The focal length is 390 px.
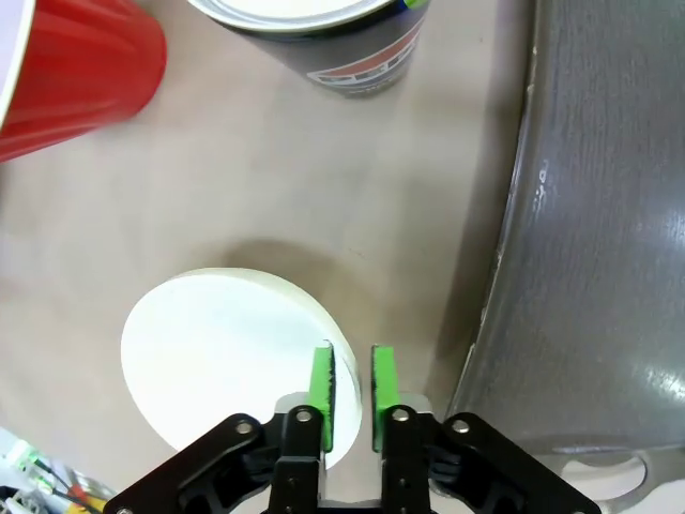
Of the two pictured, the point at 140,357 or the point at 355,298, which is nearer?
the point at 140,357

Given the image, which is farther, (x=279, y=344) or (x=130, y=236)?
(x=130, y=236)

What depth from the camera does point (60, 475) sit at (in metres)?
0.489

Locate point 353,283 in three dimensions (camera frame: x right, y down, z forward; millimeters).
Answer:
(3, 9, 185)

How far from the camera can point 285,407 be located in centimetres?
10.4

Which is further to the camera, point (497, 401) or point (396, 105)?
point (497, 401)

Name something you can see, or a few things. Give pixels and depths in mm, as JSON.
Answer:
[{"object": "red cup", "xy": [75, 64], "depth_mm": 89}, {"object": "black can", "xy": [333, 36], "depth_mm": 57}, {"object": "white bowl", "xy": [219, 347], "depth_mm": 153}]

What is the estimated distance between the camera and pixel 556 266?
6.64 inches

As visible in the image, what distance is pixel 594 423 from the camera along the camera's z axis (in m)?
0.199

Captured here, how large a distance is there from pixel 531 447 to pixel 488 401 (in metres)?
0.055

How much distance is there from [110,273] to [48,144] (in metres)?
0.105

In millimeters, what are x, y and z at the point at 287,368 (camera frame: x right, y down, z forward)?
(-25, 43, 157)

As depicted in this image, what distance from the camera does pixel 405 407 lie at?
10.1 cm

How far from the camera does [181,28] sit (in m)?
0.151

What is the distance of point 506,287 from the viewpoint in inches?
6.89

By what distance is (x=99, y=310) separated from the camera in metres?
0.208

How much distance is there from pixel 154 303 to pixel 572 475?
0.900 feet

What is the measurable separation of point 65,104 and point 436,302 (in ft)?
0.581
